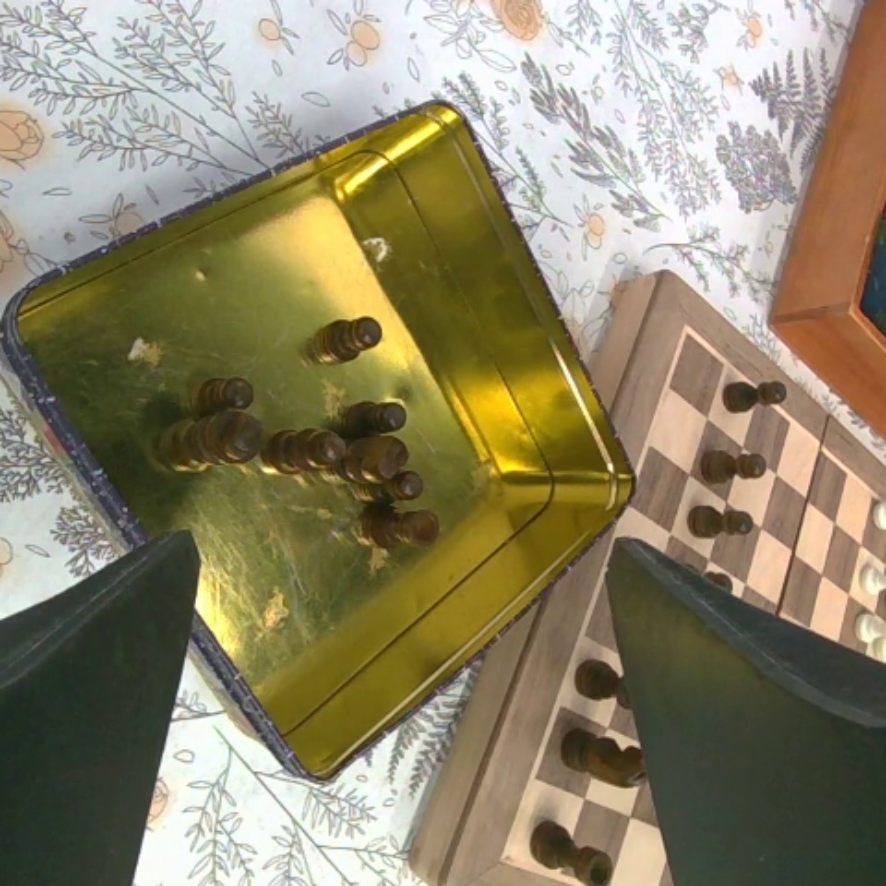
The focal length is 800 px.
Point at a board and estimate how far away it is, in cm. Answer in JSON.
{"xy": [676, 351], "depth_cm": 37.4}
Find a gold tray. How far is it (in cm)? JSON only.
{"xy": [371, 235], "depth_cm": 31.0}
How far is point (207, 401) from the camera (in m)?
0.27
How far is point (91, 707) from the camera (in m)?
0.10
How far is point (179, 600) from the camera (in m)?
0.14
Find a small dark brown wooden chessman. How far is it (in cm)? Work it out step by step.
Location: (742, 395)
Edge pixels: (722, 397), (785, 397)
Size in pixels = 785 - 722 = 63 px
True size ≈ 2.9 cm
Depth = focal length × true size / size in pixels = 800 × 2.9 / 63 = 36.8 cm
